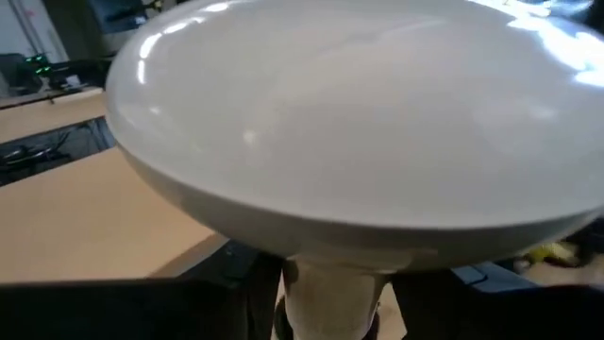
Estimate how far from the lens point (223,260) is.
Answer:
The camera is 6.9 centimetres from point (223,260).
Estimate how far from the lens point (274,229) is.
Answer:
The camera is 5.2 centimetres from point (274,229).
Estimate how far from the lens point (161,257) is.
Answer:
The camera is 50.7 centimetres from point (161,257).
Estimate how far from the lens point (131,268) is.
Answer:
The camera is 48.9 centimetres from point (131,268).
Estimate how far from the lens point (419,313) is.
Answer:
The camera is 7.9 centimetres from point (419,313).
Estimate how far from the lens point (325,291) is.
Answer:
The camera is 8.4 centimetres from point (325,291).
